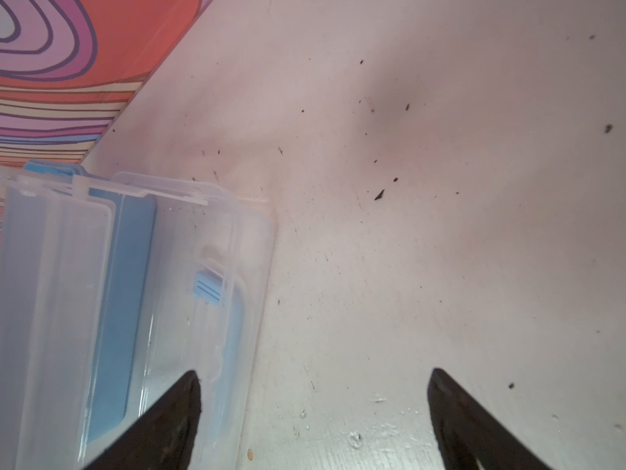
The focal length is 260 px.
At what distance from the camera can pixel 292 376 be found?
192 millimetres

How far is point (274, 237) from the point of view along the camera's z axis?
208mm

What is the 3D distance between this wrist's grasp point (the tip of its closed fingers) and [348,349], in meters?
0.085

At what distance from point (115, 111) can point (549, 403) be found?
0.526 metres

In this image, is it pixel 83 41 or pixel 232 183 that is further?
pixel 83 41

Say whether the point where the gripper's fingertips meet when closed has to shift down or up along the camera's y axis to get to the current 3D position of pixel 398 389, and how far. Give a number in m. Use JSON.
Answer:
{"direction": "down", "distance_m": 0.036}

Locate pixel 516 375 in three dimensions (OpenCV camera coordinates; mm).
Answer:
(102, 65, 132)

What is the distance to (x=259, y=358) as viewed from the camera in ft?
0.678

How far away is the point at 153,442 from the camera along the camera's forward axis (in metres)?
0.067

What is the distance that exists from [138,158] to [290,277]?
24.9 centimetres

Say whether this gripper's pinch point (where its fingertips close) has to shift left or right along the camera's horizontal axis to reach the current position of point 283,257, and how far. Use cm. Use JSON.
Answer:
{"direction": "left", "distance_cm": 2.1}

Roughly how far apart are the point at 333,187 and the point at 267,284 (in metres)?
0.087

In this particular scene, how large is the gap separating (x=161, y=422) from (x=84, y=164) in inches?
17.60

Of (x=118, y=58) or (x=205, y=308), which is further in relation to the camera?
(x=118, y=58)

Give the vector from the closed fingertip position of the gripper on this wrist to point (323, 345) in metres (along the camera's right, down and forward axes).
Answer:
(0.009, 0.021, 0.087)

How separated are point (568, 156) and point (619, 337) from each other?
7.9 cm

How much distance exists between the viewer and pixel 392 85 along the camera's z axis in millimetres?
172

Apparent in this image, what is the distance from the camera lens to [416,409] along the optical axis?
0.152 m

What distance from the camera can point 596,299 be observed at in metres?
0.120

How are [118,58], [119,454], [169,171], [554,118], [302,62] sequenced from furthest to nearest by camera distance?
[118,58] > [169,171] > [302,62] > [554,118] > [119,454]

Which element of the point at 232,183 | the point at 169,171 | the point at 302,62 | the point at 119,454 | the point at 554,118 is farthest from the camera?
the point at 169,171

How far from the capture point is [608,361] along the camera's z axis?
11.7 cm

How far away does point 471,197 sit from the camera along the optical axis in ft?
0.479

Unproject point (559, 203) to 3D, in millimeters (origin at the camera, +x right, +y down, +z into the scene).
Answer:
(120, -14, 129)

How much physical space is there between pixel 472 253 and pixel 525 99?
0.080 meters

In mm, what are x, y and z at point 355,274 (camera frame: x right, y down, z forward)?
(28, 25, 174)
